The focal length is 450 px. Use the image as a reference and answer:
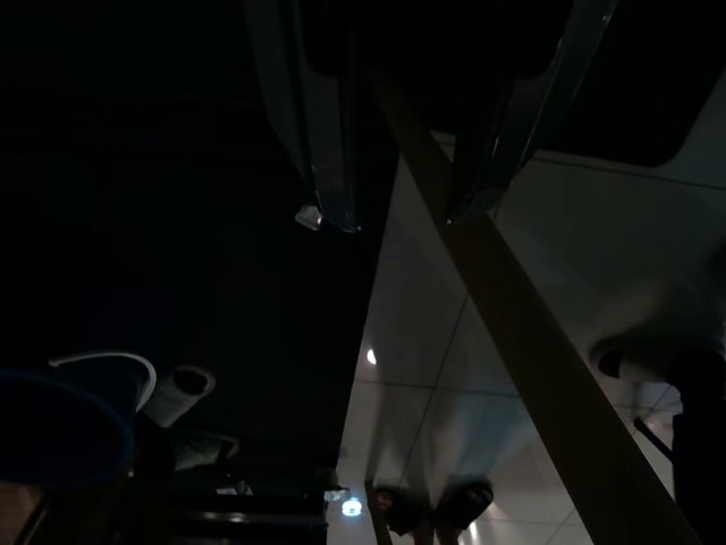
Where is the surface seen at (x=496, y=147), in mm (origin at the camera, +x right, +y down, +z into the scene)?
(23, -23, 79)

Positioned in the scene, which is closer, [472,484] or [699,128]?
[699,128]

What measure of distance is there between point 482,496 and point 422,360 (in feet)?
1.754

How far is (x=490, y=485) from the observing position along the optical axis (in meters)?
1.275

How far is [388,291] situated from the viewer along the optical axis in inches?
35.34

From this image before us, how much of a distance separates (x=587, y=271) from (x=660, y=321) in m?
0.228

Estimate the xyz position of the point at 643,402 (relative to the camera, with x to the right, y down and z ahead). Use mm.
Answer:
(690, 301, 1103)

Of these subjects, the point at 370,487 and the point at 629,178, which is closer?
the point at 629,178

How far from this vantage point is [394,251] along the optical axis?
2.782 ft

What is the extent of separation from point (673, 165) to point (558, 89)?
88.2 centimetres

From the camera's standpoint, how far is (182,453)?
1076mm

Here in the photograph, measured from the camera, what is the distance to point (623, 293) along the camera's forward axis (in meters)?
0.918

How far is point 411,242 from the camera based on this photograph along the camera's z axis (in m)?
0.838

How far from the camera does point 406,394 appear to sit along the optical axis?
1064mm

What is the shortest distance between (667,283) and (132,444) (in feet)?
3.413

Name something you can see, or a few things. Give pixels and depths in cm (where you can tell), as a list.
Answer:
- slanting wooden desk leg (533, 376)
- white slipper (183, 390): 100.8 cm
- blue bucket (62, 421)

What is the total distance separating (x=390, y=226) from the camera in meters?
0.819

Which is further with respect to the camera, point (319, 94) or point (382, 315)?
point (382, 315)
